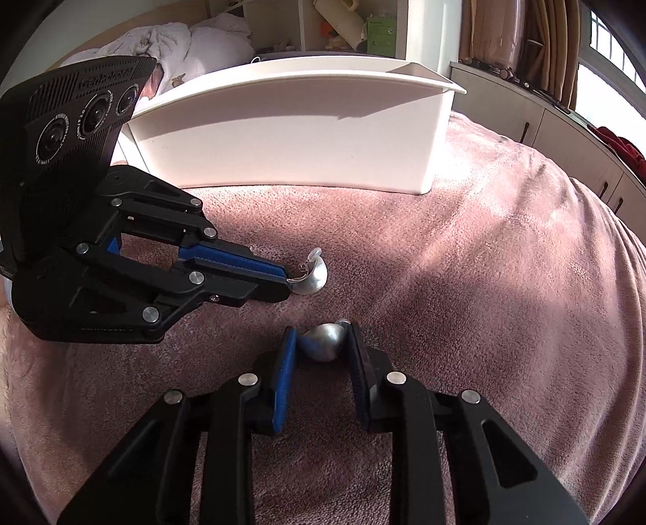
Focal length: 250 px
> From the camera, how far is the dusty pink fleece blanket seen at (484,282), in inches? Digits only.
4.9
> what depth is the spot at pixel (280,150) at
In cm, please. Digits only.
17.7
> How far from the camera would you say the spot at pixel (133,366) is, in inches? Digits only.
4.2
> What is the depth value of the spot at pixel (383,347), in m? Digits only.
0.111
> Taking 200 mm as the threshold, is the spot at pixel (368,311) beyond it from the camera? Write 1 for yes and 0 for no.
0
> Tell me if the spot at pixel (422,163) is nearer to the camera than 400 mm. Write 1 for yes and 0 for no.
1
